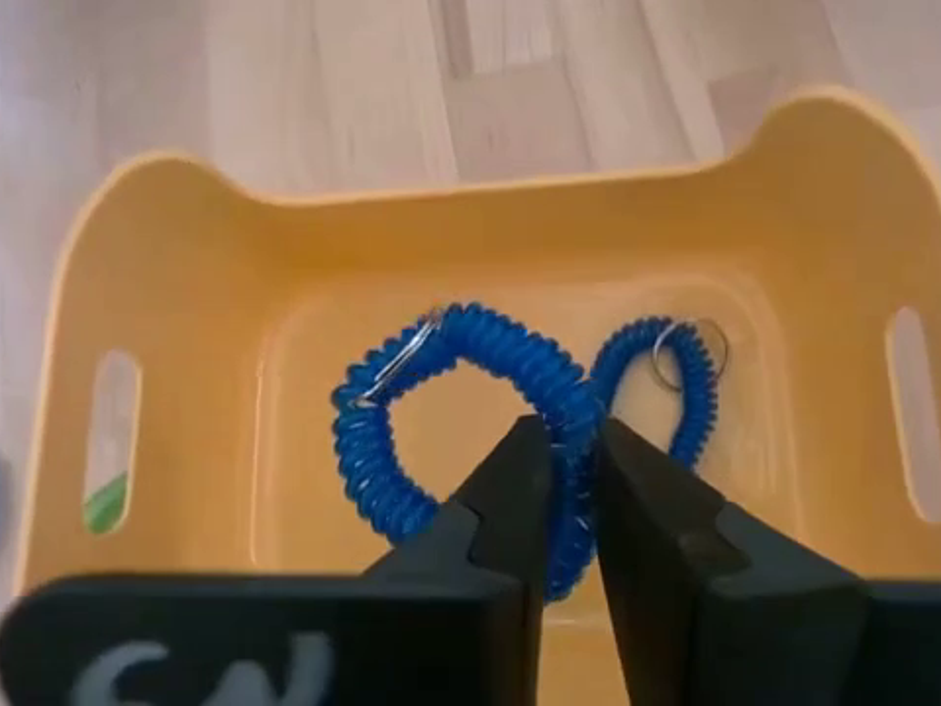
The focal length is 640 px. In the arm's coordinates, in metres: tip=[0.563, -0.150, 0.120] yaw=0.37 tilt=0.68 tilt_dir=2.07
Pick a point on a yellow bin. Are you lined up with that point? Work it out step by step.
Yellow bin: at (244, 287)
Where the gripper would land, going straight down: (574, 463)
Gap right in the image ≈ -0.103 m
Gap up in the image ≈ 0.066 m
Image right, in the arm's axes = (cos(yaw), sin(yaw)) = (cos(0.37), sin(0.37)) = (0.932, 0.362)
Image up, in the arm's axes = (-sin(yaw), cos(yaw)) = (-0.362, 0.932)
Move = gap right × image right + gap up × image up = -0.103 × (0.932, 0.362) + 0.066 × (-0.362, 0.932) = (-0.120, 0.024) m
New position = tip + move = (0.563, -0.150) + (-0.120, 0.024) = (0.443, -0.126) m
Distance to move = √((-0.120)² + 0.024²) = 0.122 m
Lined up (within 0.02 m)? 0.122 ≥ 0.02, so no
